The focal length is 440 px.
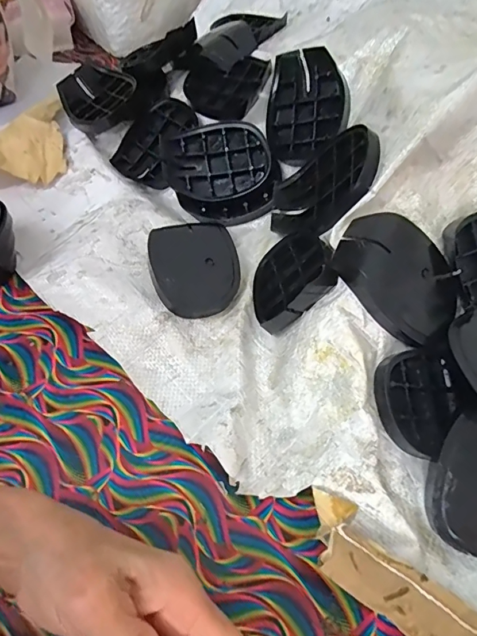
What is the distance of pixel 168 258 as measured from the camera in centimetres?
43.0

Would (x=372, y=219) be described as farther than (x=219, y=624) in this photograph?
Yes

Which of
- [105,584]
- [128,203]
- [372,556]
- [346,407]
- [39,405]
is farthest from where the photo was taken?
[128,203]

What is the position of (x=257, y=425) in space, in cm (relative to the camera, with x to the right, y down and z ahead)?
(1.6, 9.1, 37.0)

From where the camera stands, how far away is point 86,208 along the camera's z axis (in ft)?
1.609

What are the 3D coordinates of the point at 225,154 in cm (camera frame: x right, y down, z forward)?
(-1.5, -18.5, 49.7)

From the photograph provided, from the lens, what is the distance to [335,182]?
1.412ft

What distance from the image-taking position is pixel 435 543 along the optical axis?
12.95 inches

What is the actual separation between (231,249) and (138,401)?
7.29 inches

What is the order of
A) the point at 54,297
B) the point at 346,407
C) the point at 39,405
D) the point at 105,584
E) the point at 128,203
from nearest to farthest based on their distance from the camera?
the point at 105,584, the point at 346,407, the point at 39,405, the point at 54,297, the point at 128,203

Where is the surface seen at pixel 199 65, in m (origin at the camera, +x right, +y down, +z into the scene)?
(-0.049, -0.316, 0.553)

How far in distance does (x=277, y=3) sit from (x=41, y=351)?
2.177ft

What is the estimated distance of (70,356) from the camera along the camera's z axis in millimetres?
400

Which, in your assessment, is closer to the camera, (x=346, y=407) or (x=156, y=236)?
(x=346, y=407)

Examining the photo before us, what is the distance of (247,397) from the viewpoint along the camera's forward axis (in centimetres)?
37.5

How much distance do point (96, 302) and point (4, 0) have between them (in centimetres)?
57.6

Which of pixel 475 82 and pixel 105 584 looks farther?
pixel 475 82

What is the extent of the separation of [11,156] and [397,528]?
532mm

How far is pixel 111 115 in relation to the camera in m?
0.542

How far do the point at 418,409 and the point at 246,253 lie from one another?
236 millimetres

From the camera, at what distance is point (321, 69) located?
49.0 cm

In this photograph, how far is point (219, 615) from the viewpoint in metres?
0.220

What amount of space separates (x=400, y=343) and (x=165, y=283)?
0.718 feet
